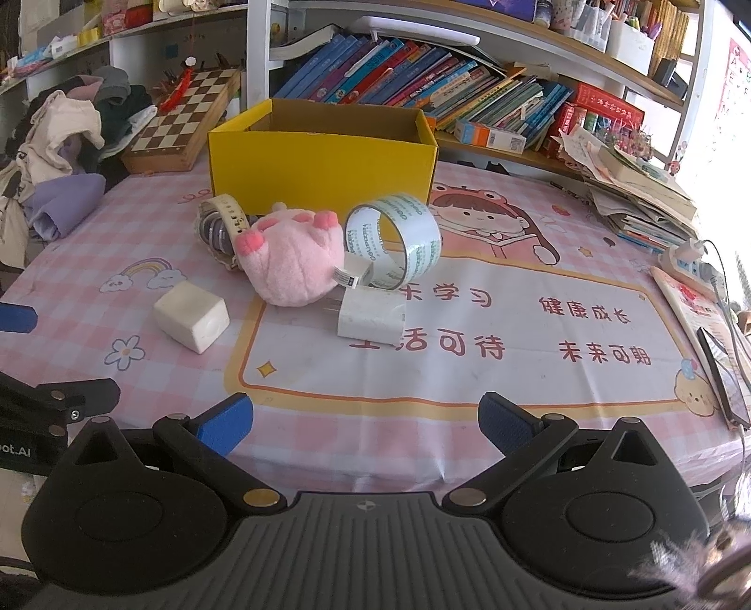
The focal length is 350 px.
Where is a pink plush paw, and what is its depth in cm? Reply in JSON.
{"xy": [294, 263], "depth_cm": 25.3}
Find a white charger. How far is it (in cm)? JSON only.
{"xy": [371, 315], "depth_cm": 26.6}
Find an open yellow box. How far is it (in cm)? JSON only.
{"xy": [324, 164], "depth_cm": 32.5}
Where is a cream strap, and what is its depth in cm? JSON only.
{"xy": [223, 225], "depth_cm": 29.7}
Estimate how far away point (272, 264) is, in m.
0.25
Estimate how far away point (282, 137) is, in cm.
30.7
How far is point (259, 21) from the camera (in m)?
0.45
